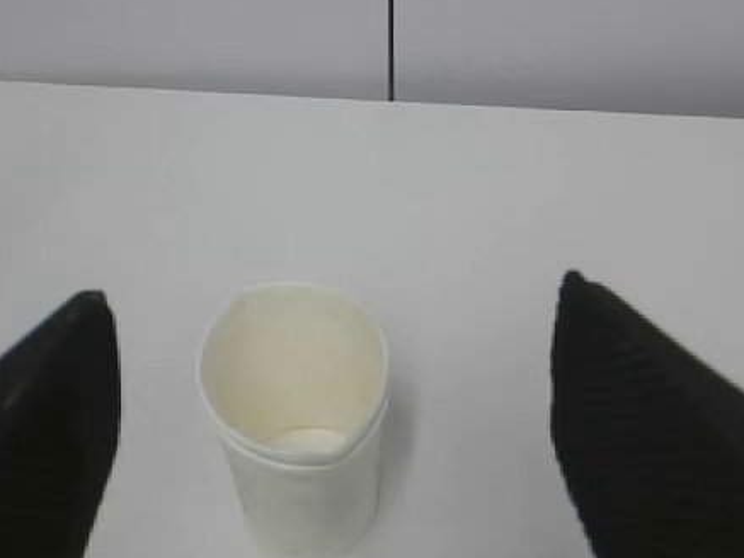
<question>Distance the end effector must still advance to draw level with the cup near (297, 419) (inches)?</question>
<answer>Measured along the approach axis, the fingertips are short of the cup near (297, 419) by 7.2 inches.</answer>
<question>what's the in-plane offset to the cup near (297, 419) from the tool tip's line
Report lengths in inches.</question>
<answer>Aligning the claw with the cup near (297, 419) in the end effector's frame takes 0.5 inches left and 6.9 inches down.</answer>
